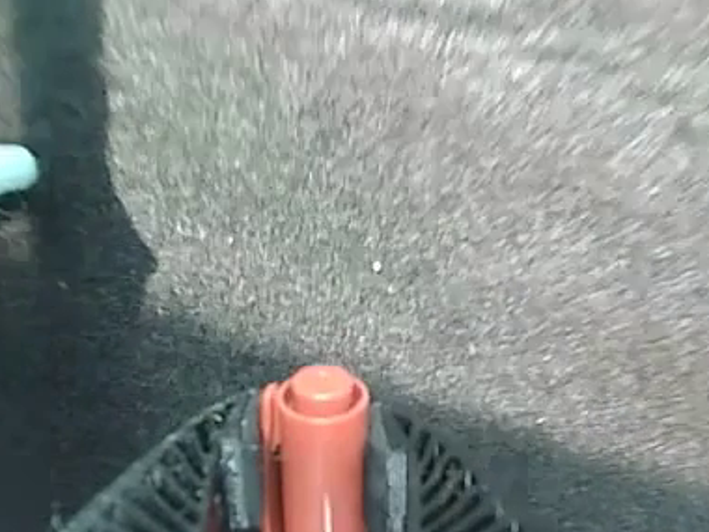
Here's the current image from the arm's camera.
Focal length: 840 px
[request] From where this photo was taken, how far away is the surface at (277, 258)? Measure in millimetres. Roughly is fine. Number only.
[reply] 161
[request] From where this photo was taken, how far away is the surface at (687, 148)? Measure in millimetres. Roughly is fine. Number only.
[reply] 158
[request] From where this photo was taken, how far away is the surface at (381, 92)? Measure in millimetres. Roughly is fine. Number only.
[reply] 154
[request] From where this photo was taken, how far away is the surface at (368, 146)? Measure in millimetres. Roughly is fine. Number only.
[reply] 157
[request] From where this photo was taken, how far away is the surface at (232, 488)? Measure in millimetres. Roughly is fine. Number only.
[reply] 115
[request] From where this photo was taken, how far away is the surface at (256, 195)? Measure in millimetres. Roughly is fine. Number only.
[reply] 158
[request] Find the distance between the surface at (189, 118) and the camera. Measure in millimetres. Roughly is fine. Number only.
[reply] 155
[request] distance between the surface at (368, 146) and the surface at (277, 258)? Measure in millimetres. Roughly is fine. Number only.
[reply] 27
